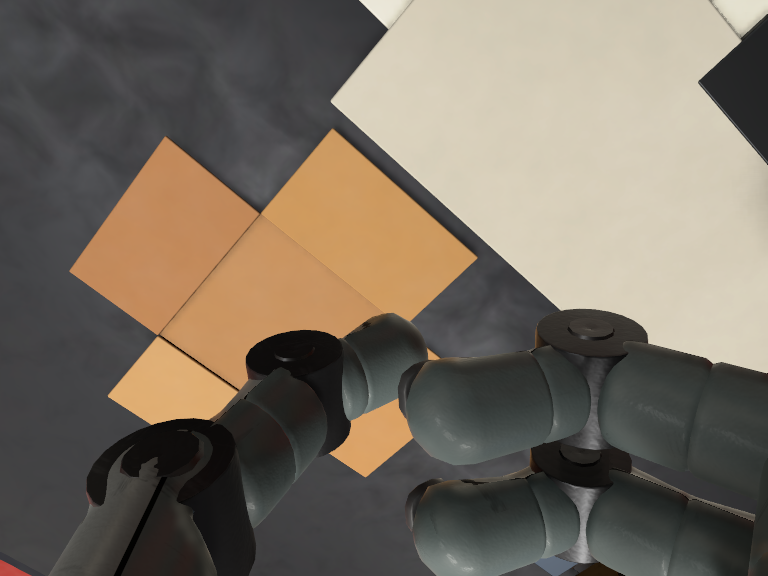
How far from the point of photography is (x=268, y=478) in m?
0.088

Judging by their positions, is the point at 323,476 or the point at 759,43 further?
the point at 323,476

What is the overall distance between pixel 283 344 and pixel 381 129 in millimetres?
384

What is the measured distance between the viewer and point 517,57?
17.37 inches

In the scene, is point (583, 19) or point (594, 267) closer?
point (583, 19)

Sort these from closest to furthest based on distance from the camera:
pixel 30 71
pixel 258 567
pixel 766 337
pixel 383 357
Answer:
1. pixel 383 357
2. pixel 30 71
3. pixel 766 337
4. pixel 258 567

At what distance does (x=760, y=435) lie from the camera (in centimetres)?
7.0

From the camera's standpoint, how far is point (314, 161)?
487mm

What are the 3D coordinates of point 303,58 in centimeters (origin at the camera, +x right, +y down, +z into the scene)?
(-6.3, -18.1, 45.8)

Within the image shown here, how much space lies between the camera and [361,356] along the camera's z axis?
0.112 m

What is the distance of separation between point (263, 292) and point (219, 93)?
180 millimetres

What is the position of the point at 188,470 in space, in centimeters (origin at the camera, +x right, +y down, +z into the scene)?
(-2.6, 2.5, 7.8)

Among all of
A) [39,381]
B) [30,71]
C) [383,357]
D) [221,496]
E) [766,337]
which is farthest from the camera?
[39,381]

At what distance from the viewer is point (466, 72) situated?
44.7 centimetres

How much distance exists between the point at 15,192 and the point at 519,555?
565 mm

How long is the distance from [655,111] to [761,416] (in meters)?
0.447

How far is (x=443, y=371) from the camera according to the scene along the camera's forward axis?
0.081 meters

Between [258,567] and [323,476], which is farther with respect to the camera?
[258,567]

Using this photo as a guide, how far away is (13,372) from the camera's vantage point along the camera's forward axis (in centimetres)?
60.2

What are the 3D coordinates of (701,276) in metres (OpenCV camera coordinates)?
(0.281, -0.010, 0.514)

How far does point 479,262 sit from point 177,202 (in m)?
0.274

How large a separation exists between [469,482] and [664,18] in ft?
1.464

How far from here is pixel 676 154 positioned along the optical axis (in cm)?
46.8
